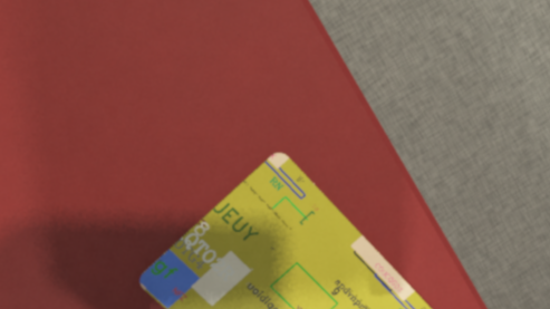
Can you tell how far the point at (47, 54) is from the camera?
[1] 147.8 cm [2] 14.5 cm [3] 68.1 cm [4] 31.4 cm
[2] 14.5 cm
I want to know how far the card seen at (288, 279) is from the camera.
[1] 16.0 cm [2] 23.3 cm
[1] 16.0 cm
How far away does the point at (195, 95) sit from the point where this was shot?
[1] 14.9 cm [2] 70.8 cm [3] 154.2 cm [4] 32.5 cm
[1] 14.9 cm
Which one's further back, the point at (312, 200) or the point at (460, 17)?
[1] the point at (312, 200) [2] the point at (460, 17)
[2] the point at (460, 17)
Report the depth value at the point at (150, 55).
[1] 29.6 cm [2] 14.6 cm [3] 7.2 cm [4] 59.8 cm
[2] 14.6 cm
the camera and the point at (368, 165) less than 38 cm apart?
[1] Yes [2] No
[1] Yes
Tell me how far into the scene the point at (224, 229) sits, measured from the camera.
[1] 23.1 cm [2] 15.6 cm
[2] 15.6 cm
